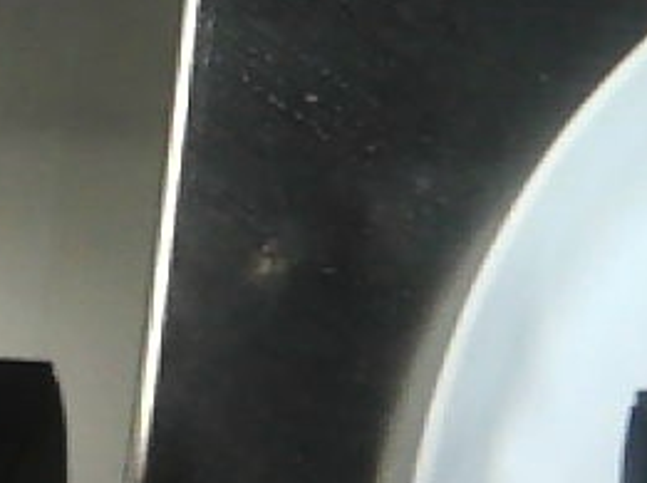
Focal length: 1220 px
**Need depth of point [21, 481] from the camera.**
Somewhere near 10.3 centimetres.

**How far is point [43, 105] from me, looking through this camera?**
Looks like 102.6 centimetres.

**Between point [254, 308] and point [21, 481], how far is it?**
I'd say 4.9 centimetres.

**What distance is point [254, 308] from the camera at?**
14.8 centimetres or so.

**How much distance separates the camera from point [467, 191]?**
Looks like 15.2 centimetres.

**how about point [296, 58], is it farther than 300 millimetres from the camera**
No.

